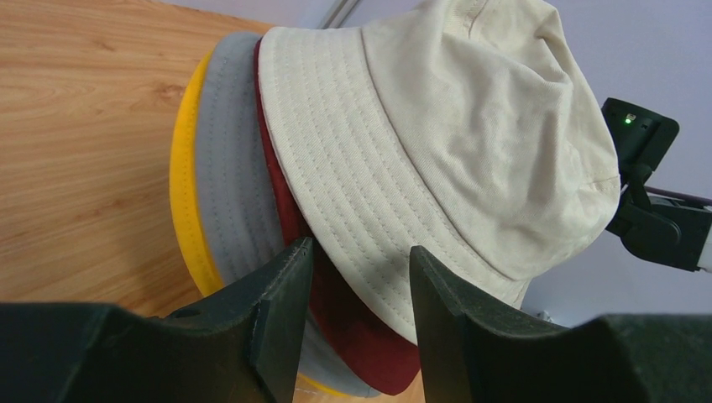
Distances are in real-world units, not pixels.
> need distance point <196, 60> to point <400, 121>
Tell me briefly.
387 mm
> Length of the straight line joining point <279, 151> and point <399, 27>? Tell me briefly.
Straight line: 93 mm.
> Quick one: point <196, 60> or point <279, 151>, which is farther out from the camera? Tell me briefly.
The farther one is point <196, 60>.
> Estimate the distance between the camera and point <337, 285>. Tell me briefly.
It's 155 mm away.
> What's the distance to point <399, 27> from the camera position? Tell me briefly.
Looks like 182 mm.
